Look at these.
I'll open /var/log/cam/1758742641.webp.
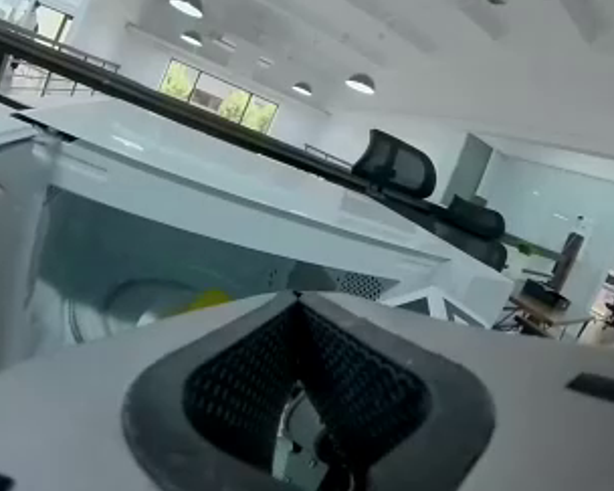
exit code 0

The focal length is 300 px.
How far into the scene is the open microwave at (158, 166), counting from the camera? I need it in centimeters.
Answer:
~15.6 centimeters.
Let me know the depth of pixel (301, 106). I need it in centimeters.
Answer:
~585.2 centimeters.
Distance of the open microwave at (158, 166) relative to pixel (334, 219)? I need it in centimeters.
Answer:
~13.3 centimeters.
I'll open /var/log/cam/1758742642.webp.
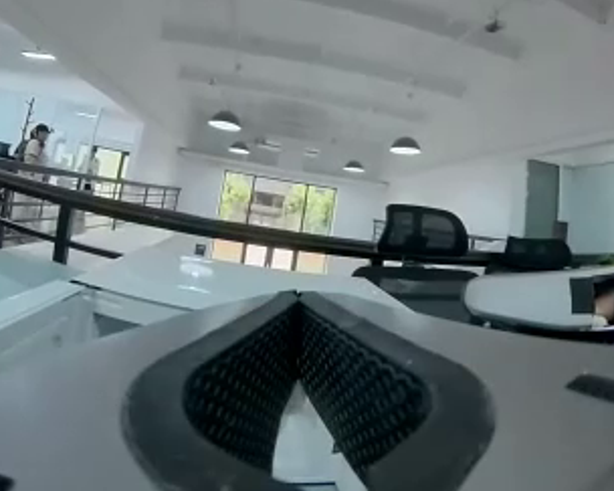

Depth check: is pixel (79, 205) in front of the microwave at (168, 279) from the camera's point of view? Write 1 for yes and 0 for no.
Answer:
0
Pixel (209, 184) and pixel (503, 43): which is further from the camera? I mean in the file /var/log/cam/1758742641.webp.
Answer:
Pixel (503, 43).
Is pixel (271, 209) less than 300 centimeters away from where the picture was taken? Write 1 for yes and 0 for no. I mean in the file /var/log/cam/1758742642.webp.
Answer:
0
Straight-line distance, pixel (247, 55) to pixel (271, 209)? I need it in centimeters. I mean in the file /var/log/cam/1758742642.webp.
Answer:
~287.2 centimeters.
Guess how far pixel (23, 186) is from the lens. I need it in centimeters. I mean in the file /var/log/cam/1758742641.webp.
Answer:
~11.5 centimeters.
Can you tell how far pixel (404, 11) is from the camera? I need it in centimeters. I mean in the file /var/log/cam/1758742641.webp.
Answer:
~351.5 centimeters.
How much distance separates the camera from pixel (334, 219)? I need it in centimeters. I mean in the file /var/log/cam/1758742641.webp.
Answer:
~23.6 centimeters.
